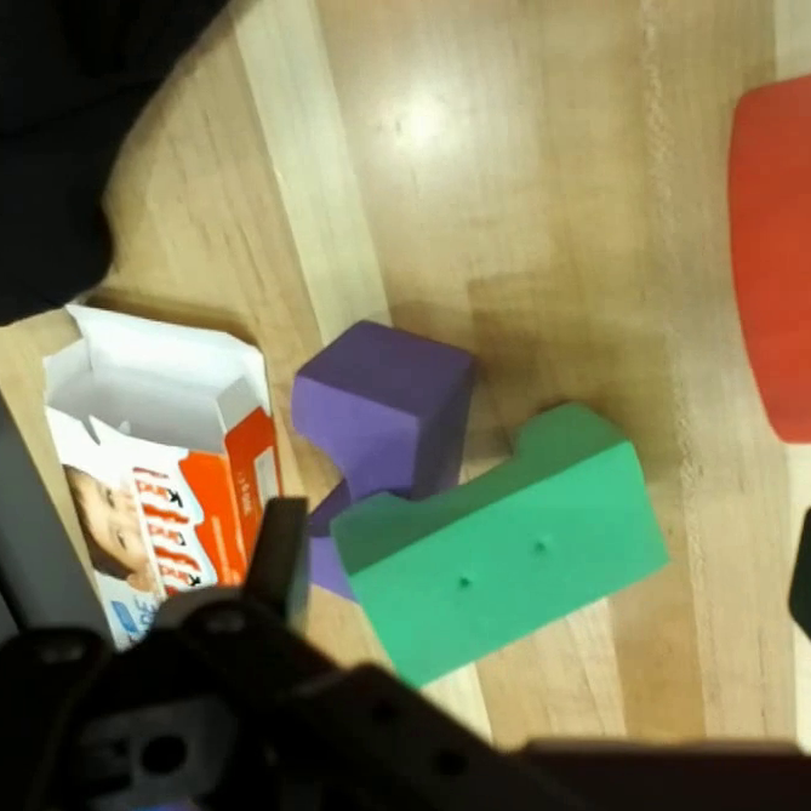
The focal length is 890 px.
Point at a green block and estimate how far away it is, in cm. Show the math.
Pixel: (474, 561)
Endpoints: (364, 607), (641, 472)
Size in pixels = sqrt((641 - 364)**2 + (607 - 472)**2) = 308 px
Physical size ~ 7.2 cm
Distance = focal length * physical size / size in pixels = 890 * 7.2 / 308 = 20.8 cm
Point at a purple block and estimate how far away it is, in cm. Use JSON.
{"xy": [383, 389], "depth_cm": 23.0}
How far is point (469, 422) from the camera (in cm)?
26.4
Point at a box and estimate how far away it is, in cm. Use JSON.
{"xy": [156, 386], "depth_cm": 31.4}
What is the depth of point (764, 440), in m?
0.223
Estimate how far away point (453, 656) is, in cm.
21.3
